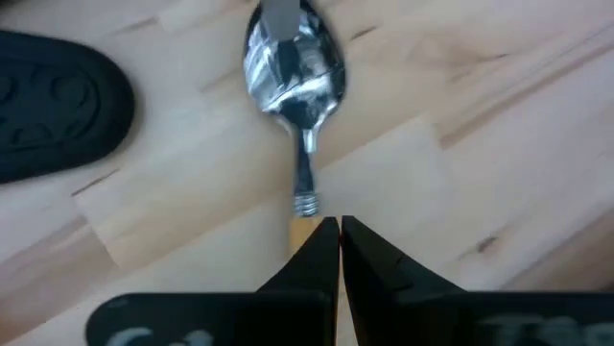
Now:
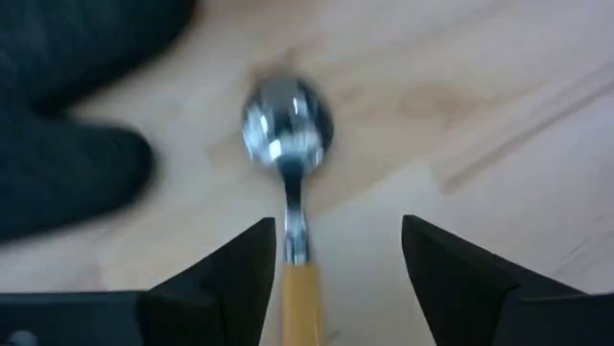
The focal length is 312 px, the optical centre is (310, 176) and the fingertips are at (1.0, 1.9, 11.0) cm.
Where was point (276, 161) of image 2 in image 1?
[285, 112]
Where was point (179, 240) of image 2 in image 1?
[175, 190]
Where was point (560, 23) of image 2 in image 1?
out of view
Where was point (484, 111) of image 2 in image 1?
[489, 67]
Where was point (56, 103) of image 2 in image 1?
out of view
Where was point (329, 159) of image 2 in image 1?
[340, 108]
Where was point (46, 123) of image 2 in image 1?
out of view
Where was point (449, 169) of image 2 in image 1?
[448, 125]
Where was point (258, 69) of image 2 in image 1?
out of view
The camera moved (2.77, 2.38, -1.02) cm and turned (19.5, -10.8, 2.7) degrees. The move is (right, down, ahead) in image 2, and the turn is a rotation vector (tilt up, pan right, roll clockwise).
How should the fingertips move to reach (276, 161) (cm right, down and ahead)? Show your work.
Same point in image 1: (285, 112)
Lens distortion: small
Without the rotation = (285, 112) rotated by (-19.5, 10.8, -2.7) degrees = (344, 219)
Disparity in x = 344 - 276 = 68 px
Pixels from centre = 344 - 310 = 34 px
Depth = (focal length · move right - pixels from centre · move ahead) / disparity = (312 · 2.77 - 34 · (-1.02)) / 68 = (864.24 - (-34.68)) / 68 = 898.92 / 68 = 13.2 cm
Right of the camera = (x - centre x) · depth / focal length = (276 - 310) · 13.2 / 312 = -1.4 cm
Down from the camera = (y - centre y) · depth / focal length = (161 - 176) · 13.2 / 312 = -0.6 cm
Offset = (right, down, depth) - fingertips = (-1.4, -0.6, 13.2) - (1.0, 1.9, 11.0) = (-2.4, -2.5, 2.2) cm
Between the fingers? no
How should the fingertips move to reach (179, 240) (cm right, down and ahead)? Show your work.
Same point in image 1: (175, 190)
Lens distortion: small
Without the rotation = (175, 190) rotated by (-19.5, 10.8, -2.7) degrees = (236, 304)
Disparity in y = 304 - 240 = 64 px
Pixels from centre = 304 - 176 = 128 px
Depth = (focal length · move down - pixels from centre · move ahead) / disparity = (312 · 2.38 - 128 · (-1.02)) / 64 = (742.56 - (-130.56)) / 64 = 873.12 / 64 = 13.6 cm
Right of the camera = (x - centre x) · depth / focal length = (179 - 310) · 13.6 / 312 = -5.7 cm
Down from the camera = (y - centre y) · depth / focal length = (240 - 176) · 13.6 / 312 = 2.8 cm
Offset = (right, down, depth) - fingertips = (-5.7, 2.8, 13.6) - (1.0, 1.9, 11.0) = (-6.7, 0.9, 2.6) cm
Between the fingers? no
